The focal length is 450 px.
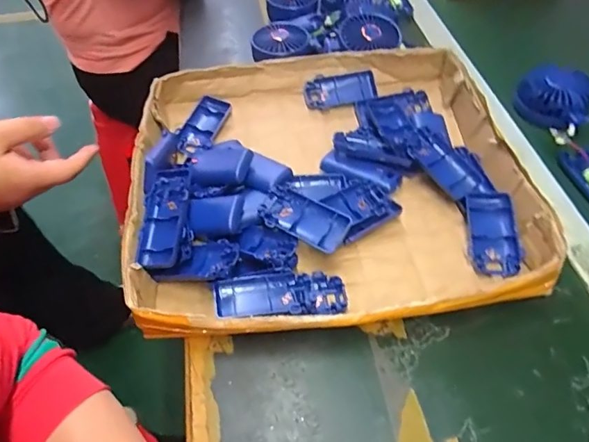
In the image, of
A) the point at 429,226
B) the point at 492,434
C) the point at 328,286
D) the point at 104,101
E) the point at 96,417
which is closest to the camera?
the point at 96,417

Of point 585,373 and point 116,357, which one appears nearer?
point 585,373

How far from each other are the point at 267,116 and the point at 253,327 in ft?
1.081

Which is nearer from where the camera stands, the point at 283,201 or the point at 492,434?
the point at 492,434

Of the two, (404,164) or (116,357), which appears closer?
(404,164)

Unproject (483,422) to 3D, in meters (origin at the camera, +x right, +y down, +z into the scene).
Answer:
(0.158, 0.169, 0.392)

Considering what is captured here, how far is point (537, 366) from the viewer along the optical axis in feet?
1.372

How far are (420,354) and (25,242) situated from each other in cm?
79.7

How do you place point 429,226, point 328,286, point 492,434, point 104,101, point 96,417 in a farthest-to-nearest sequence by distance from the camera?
point 104,101
point 429,226
point 328,286
point 492,434
point 96,417

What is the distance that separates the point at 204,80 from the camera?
0.600m

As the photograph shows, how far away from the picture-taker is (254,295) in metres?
0.433

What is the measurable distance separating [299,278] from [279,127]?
256 millimetres

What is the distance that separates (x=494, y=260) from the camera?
472 mm

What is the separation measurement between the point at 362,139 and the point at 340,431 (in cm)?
33.7

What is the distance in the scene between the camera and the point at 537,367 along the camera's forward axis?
41.8 cm

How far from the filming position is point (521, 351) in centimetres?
42.6

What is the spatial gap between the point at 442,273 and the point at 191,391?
27.4 centimetres

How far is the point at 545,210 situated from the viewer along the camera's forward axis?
17.53 inches

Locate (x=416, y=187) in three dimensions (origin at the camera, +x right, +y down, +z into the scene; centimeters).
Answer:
(14.3, -3.9, 54.4)

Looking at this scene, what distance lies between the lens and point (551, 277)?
426 mm

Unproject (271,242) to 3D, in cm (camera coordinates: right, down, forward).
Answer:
(-2.4, 2.3, 46.9)

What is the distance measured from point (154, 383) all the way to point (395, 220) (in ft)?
2.881

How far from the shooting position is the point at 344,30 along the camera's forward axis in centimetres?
67.2
